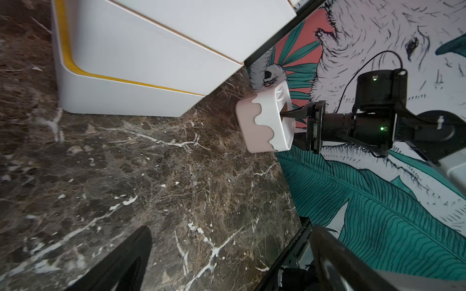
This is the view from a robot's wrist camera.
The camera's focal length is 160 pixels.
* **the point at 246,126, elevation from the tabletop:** 11.9 cm
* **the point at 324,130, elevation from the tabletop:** 23.4 cm
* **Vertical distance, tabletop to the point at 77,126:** 0.0 cm
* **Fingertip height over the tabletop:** 21.9 cm
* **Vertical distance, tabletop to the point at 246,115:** 13.1 cm
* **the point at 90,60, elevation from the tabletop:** 11.4 cm
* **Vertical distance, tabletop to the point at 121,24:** 17.1 cm
